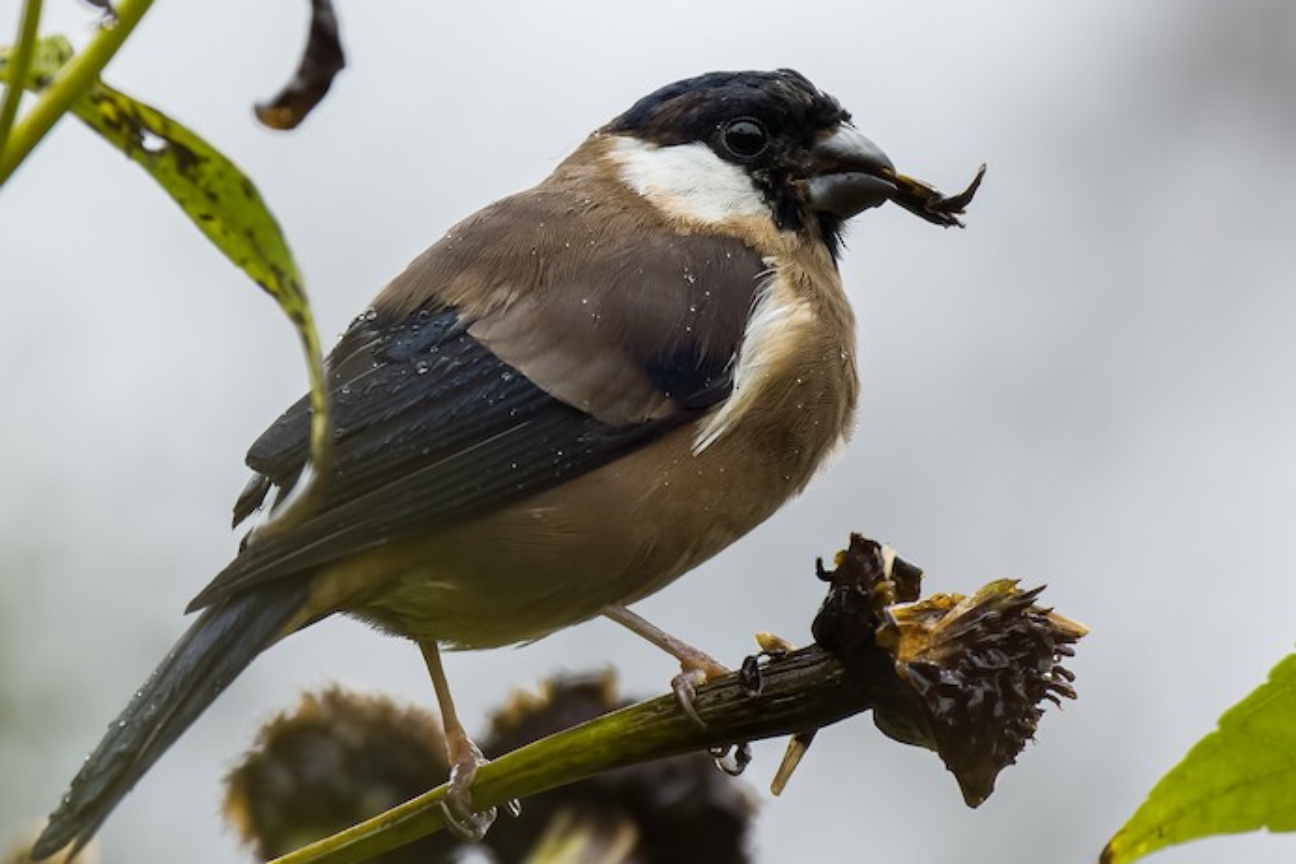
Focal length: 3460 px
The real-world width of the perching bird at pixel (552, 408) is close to 67 millimetres.
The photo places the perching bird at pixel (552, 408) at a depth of 458 millimetres.
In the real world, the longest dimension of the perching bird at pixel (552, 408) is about 145 millimetres.
